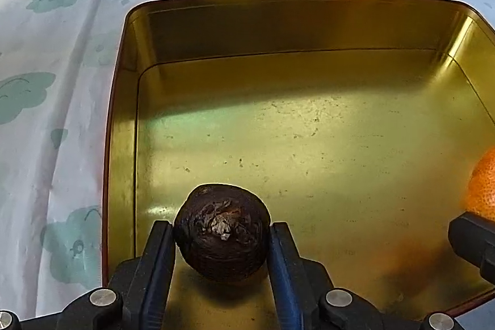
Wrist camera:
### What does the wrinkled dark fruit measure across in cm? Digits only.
3.3

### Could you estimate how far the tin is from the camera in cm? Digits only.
19.3

